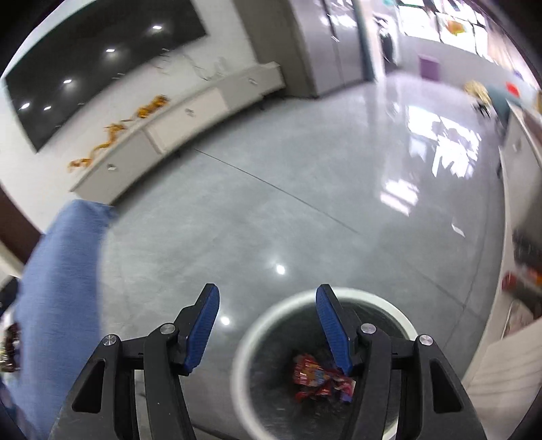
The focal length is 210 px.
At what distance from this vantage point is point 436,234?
513 mm

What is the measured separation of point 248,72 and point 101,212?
1523 mm

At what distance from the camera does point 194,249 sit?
0.76 m

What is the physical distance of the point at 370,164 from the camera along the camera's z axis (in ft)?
2.58

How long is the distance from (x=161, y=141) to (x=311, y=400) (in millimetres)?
1504

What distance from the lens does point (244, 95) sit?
133.3cm

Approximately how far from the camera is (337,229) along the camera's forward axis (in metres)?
0.64

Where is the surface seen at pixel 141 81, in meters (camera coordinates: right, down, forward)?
(-0.922, -1.131, 0.985)

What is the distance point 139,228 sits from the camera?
3.208 ft

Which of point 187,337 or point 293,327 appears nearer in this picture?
point 187,337

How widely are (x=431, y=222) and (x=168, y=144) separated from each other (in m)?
1.51

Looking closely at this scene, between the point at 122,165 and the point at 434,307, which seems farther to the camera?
the point at 122,165

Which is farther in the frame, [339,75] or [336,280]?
[339,75]

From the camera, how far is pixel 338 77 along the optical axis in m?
1.35

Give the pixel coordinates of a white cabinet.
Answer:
(522, 162)

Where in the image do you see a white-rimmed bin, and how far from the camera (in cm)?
(244,355), 24.7 cm

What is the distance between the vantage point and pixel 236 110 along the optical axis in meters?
1.37

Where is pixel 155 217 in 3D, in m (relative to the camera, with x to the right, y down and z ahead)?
(-0.591, -0.099, 0.991)

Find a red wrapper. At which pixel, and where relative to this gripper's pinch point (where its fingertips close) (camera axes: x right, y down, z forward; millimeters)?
[315, 376], offset (87, 221, 182)

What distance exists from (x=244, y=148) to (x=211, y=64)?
0.96 metres
